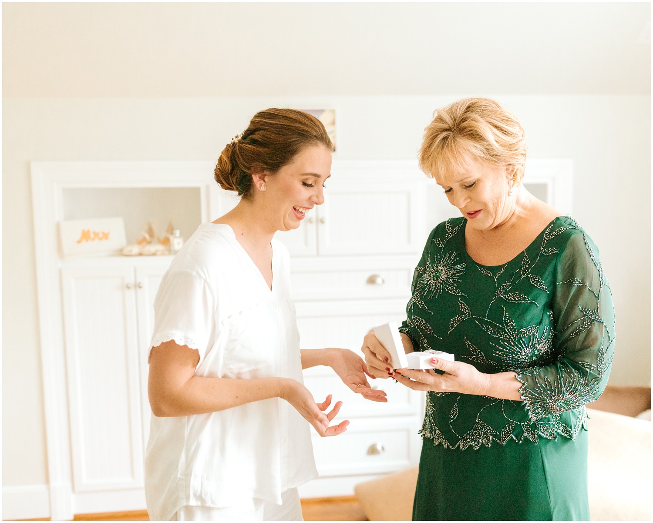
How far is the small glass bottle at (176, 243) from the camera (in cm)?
293.2
